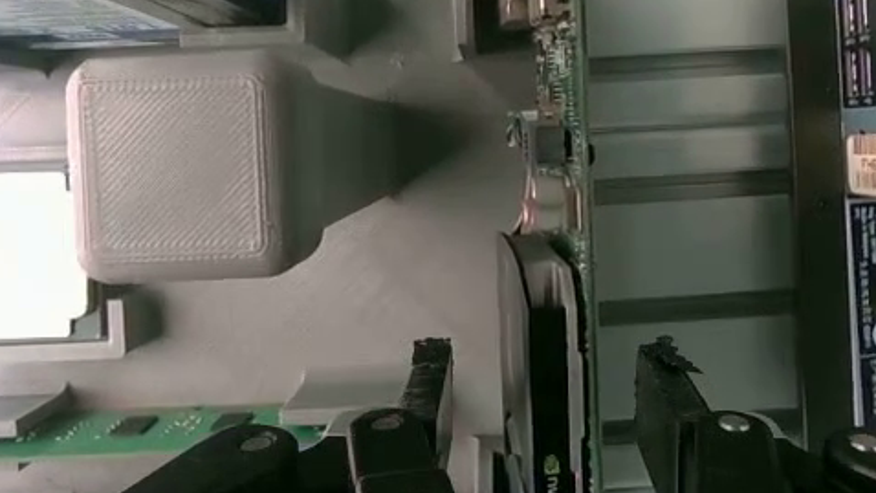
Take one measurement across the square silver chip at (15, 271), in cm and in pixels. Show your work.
Real size ≈ 5.0 cm
Opposite edges: (11, 173), (18, 340)
Size in pixels = sqrt((18 - 11)^2 + (340 - 173)^2) = 167 px
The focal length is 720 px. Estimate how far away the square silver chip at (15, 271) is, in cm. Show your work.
Depth = focal length * real size / size in pixels = 720 * 5.0 / 167 = 21.6 cm
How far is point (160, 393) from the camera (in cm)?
22.9
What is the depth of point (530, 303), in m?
0.156
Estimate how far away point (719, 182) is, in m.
0.236
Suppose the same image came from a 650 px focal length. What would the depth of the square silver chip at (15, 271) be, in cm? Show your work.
Depth = focal length * real size / size in pixels = 650 * 5.0 / 167 = 19.5 cm
